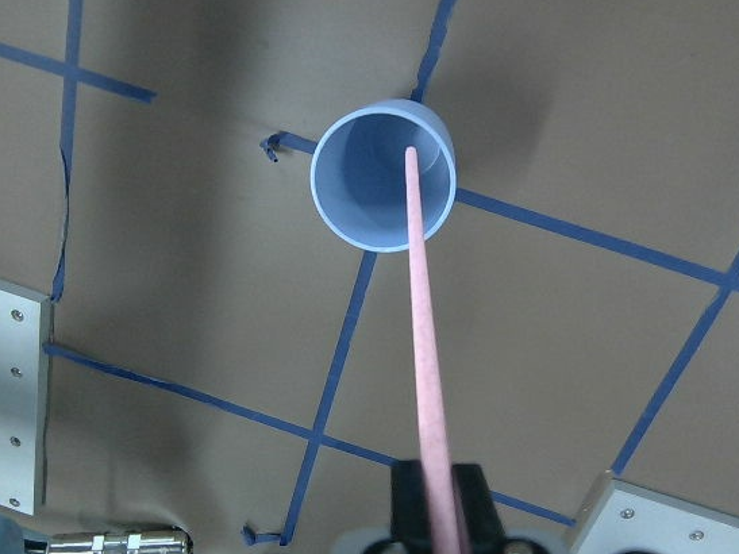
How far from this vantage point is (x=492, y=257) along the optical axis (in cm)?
44.7

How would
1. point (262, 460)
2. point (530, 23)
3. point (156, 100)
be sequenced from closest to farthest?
point (530, 23)
point (156, 100)
point (262, 460)

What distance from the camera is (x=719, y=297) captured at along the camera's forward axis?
1.406ft

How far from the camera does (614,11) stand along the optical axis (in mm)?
368

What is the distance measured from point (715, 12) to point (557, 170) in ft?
0.421

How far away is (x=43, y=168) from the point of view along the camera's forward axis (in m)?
0.483

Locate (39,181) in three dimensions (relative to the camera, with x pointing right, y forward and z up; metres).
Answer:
(-0.253, 0.488, 0.073)

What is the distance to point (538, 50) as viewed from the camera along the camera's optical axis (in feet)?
1.265

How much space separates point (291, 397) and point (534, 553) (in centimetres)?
43.4

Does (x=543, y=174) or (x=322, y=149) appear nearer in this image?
(x=322, y=149)

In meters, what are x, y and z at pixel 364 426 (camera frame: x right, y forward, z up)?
(-0.004, 0.531, -0.126)

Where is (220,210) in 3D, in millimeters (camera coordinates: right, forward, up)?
(-111, 471, 50)

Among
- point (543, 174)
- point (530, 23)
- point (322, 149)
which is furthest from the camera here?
point (543, 174)

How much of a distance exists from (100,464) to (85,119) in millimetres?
330

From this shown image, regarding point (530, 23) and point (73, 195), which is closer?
point (530, 23)

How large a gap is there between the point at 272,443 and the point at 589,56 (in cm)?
40.2

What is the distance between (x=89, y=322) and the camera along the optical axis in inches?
21.14

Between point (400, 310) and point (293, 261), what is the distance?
0.089m

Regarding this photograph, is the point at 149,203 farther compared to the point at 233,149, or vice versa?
the point at 149,203

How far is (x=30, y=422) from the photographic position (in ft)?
1.925

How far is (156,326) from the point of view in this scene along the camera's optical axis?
0.526 m

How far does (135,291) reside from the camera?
0.515 meters

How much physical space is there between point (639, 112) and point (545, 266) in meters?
0.120
